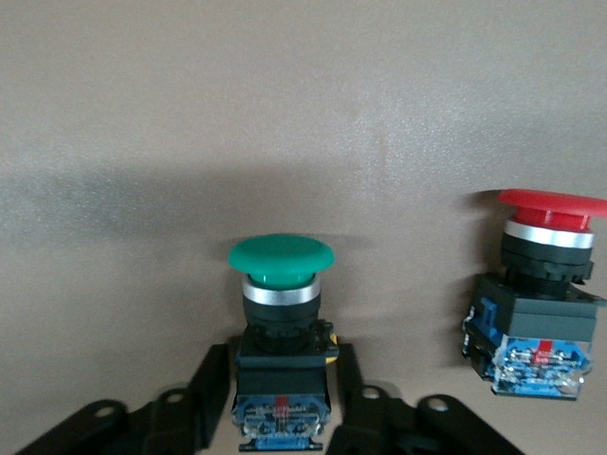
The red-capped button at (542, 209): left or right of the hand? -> right
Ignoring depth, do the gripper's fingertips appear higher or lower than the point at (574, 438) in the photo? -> higher
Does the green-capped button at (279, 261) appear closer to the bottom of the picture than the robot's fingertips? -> nope
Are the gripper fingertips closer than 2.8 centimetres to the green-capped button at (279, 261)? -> nope
